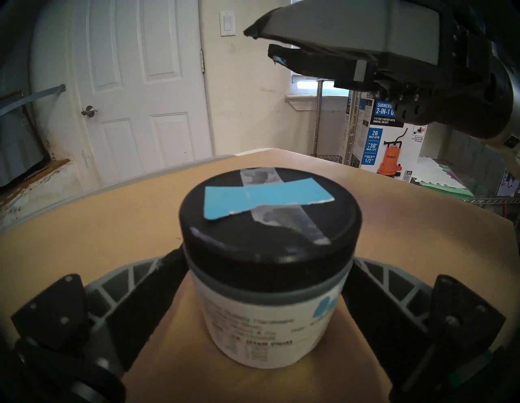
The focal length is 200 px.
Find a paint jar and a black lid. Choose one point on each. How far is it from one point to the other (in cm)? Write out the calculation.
Paint jar: at (269, 268), depth ≈ 5.1 cm
Black lid: at (250, 255), depth ≈ 5.1 cm
Difference across the image ≈ 0.6 cm
Depth difference = 5.1 − 5.1 = 0.0 cm
Total distance = √(difference across the image² + depth difference²) = √(0.6² + 0.0²) = 0.6 cm
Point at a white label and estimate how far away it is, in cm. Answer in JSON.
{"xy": [260, 336], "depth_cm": 6.6}
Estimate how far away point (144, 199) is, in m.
0.238
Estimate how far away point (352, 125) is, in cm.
52.3
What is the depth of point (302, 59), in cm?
15.5
